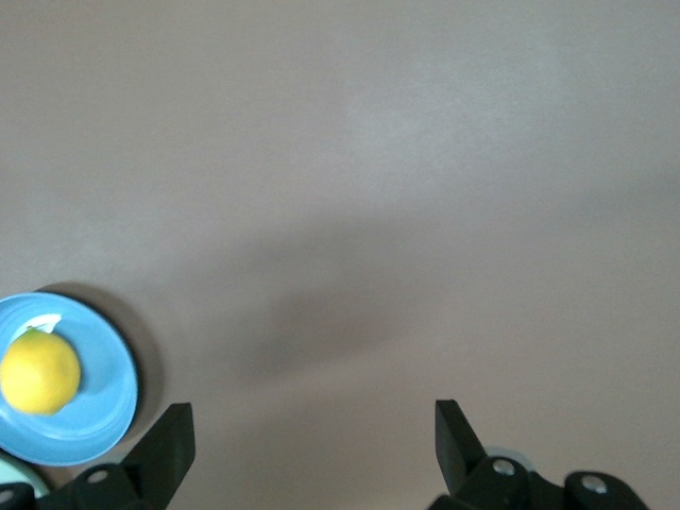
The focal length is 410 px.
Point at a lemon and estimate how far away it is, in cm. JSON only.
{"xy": [39, 371], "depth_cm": 40.4}
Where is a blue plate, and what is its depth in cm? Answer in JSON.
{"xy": [103, 414], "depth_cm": 46.0}
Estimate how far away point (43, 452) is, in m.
0.463
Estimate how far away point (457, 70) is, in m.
0.380
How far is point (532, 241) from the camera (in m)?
0.402
